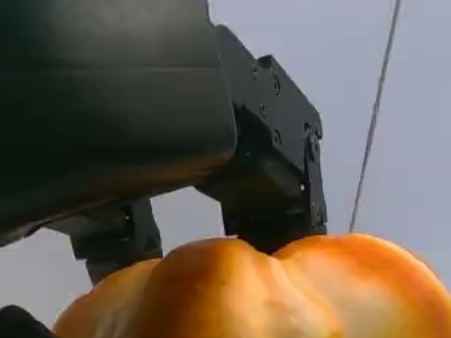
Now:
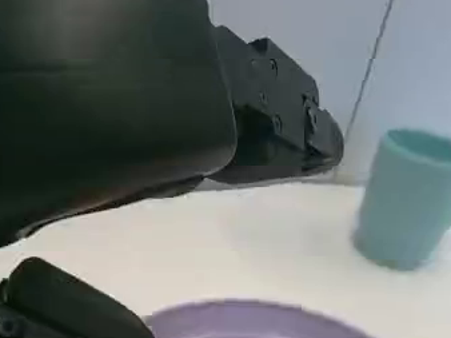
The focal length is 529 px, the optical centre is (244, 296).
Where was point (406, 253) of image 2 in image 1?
out of view
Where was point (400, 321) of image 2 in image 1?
out of view
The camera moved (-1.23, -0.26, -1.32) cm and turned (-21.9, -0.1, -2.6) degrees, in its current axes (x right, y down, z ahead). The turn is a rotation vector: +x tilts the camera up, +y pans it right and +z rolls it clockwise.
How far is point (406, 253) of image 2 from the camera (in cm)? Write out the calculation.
In image 1: out of view, so can't triangulate
Estimated depth ~ 48.2 cm
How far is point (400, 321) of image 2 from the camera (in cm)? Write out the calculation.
In image 1: out of view, so can't triangulate
Estimated depth ~ 42.3 cm
